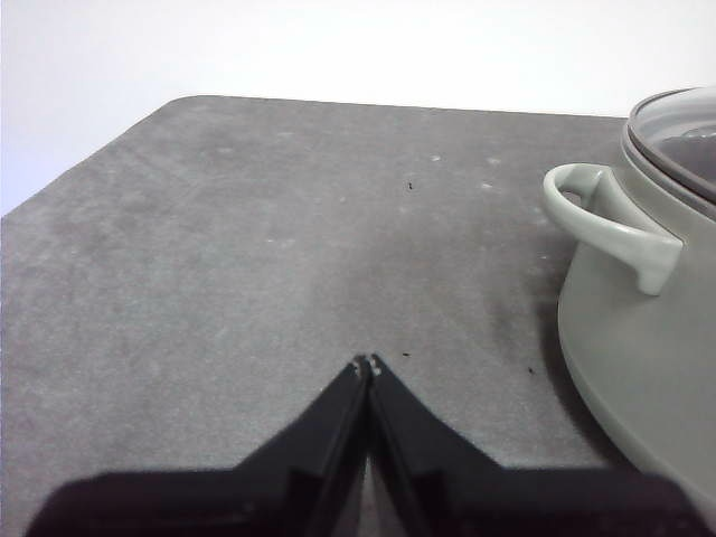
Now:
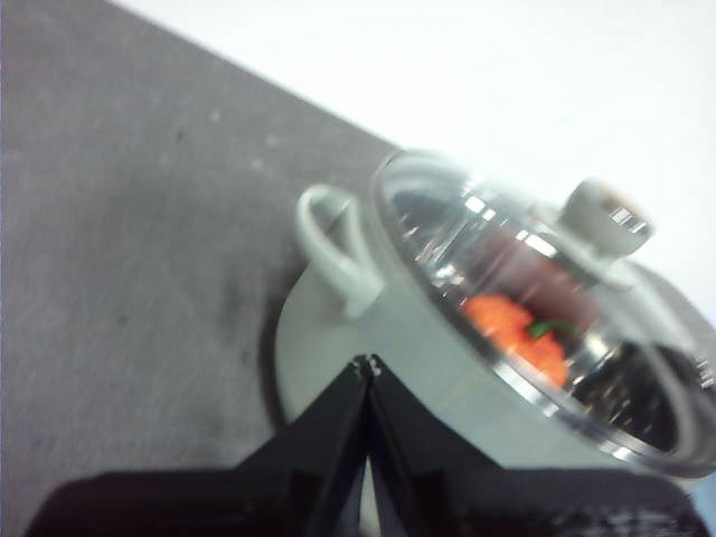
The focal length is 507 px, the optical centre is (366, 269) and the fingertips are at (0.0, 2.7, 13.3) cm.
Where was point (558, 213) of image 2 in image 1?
out of view
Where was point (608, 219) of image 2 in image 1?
out of view
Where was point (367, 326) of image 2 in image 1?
[674, 294]
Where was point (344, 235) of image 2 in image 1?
[609, 204]
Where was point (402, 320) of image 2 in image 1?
out of view
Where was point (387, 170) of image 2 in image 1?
[638, 121]
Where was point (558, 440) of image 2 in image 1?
out of view
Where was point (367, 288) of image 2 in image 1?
[662, 249]
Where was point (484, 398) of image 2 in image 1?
out of view
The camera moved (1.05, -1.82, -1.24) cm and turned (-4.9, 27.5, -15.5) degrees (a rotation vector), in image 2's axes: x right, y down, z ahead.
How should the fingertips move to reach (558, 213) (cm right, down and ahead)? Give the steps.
In image 1: out of view, so can't triangulate
Depth ≈ 28.0 cm
Right of the camera = (x − centre x) × depth / focal length = (558 − 366) × 28.0 / 507 = 10.6 cm
Down from the camera = (y − centre y) × depth / focal length = (213 − 269) × 28.0 / 507 = -3.1 cm
Offset = (right, down, depth) − fingertips = (10.6, -3.1, 28.0) − (0.0, 2.7, 13.3) = (10.6, -5.8, 14.7) cm
Would the fingertips close on that exact spot? no
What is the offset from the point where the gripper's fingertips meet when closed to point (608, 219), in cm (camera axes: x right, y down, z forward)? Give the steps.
In image 1: out of view, so can't triangulate
Depth ≈ 25.8 cm
Right of the camera = (x − centre x) × depth / focal length = (608 − 366) × 25.8 / 507 = 12.3 cm
Down from the camera = (y − centre y) × depth / focal length = (219 − 269) × 25.8 / 507 = -2.5 cm
Offset = (right, down, depth) − fingertips = (12.3, -2.5, 25.8) − (0.0, 2.7, 13.3) = (12.3, -5.2, 12.5) cm
Would the fingertips close on that exact spot? no
